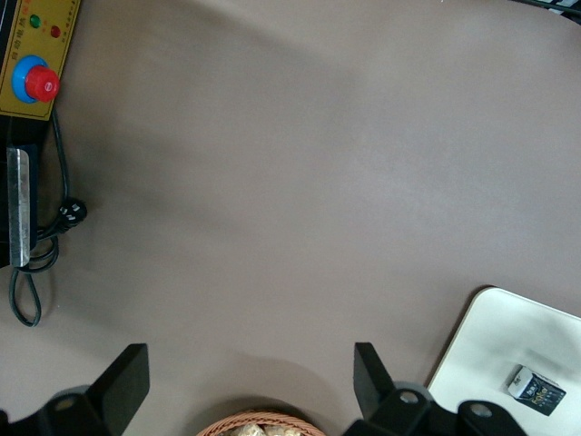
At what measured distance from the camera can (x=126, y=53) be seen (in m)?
0.487

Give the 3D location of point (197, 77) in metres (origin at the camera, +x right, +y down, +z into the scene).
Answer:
(-0.133, -0.202, 0.490)

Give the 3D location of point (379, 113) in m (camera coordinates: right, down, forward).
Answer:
(0.120, -0.153, 0.489)

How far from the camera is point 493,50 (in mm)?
470

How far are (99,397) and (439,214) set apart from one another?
49.3cm

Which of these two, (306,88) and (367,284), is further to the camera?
(367,284)

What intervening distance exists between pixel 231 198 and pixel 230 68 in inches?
7.11

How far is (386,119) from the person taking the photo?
49.0 cm

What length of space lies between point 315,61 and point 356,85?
6.5 cm

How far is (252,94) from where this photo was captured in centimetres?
49.1

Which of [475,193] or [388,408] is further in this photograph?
[475,193]

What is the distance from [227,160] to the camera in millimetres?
506

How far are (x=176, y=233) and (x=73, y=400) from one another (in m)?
0.451

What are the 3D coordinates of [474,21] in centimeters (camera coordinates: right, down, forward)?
(24.1, -26.7, 46.4)

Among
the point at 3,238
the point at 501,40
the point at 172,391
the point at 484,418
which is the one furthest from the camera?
the point at 172,391

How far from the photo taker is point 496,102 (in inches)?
18.91

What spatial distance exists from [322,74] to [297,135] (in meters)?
0.090

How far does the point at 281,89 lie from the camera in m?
0.489

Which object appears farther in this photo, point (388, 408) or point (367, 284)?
point (367, 284)

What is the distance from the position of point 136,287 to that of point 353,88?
0.439 m

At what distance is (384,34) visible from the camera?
0.470m

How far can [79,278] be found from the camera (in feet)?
1.811

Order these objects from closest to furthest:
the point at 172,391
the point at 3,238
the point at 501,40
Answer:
the point at 3,238
the point at 501,40
the point at 172,391
